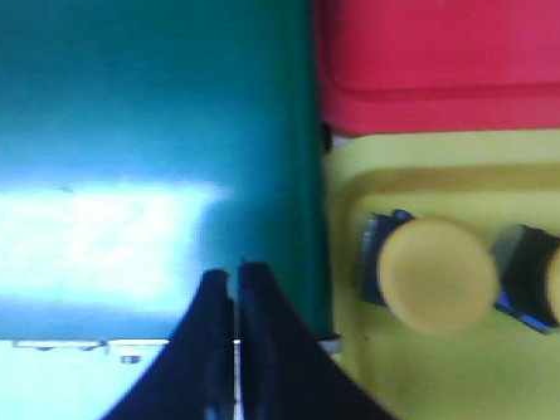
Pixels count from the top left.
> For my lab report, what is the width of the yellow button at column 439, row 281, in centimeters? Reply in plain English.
From the image, the width of the yellow button at column 439, row 281 is estimated at 3.7 cm.
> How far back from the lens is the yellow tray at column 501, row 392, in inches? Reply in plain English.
The depth of the yellow tray at column 501, row 392 is 10.7 in.
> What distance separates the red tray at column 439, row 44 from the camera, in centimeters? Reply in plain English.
In camera coordinates, the red tray at column 439, row 44 has a depth of 29.3 cm.
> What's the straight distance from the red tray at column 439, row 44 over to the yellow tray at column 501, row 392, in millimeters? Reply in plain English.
The estimated distance from the yellow tray at column 501, row 392 to the red tray at column 439, row 44 is 157 mm.
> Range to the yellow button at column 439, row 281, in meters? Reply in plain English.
From the viewpoint of this photo, the yellow button at column 439, row 281 is 0.204 m away.
